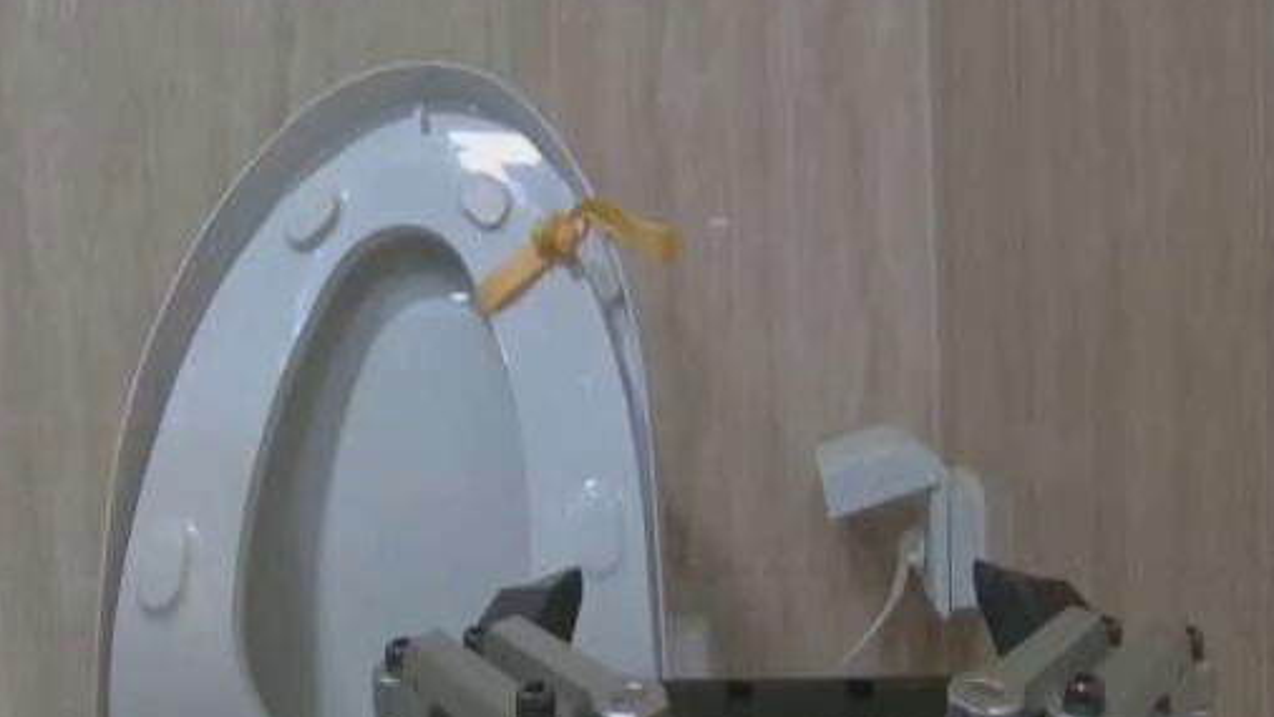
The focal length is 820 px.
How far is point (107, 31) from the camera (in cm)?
87.1
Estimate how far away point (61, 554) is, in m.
0.858
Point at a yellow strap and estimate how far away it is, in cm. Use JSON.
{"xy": [560, 230], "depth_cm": 59.9}
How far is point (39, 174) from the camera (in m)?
0.867
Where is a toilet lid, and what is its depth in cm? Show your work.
Pixel: (353, 454)
Edges: (112, 503), (650, 482)
Size in the image = sqrt((650 - 112)^2 + (503 - 482)^2) = 538 px
Physical size ≈ 38.8 cm
Distance = focal length * physical size / size in the image = 820 * 38.8 / 538 = 59.1 cm
